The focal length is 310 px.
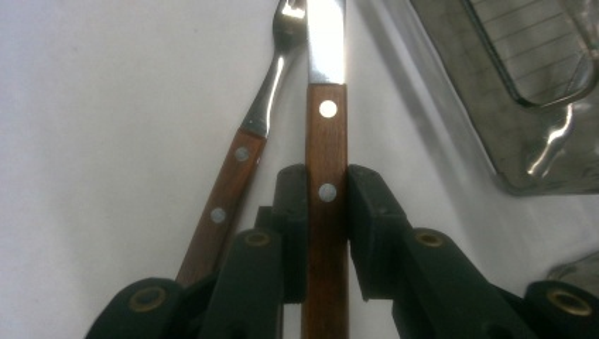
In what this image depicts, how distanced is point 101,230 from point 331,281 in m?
0.106

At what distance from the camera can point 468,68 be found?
0.127m

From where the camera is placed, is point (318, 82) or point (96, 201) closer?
point (318, 82)

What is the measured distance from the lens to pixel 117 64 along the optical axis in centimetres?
14.2

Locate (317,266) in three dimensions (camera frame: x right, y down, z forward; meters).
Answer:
(0.005, 0.027, 0.086)

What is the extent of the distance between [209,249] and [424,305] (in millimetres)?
88

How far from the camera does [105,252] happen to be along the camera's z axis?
131 millimetres

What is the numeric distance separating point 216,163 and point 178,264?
4.6 centimetres

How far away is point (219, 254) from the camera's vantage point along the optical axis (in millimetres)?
123

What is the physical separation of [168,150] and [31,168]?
6.0 centimetres

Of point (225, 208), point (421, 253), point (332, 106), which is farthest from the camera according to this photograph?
point (225, 208)

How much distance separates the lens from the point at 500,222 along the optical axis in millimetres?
136

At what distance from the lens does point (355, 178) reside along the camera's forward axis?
0.280ft

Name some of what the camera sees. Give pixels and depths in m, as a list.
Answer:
- fork (240,163): 0.127 m
- knife (325,127): 0.088 m

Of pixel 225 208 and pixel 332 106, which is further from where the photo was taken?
pixel 225 208

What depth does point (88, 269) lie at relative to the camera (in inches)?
5.10

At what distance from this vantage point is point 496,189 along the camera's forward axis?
0.138 m

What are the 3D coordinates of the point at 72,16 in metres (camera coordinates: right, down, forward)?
(-0.107, -0.073, 0.144)
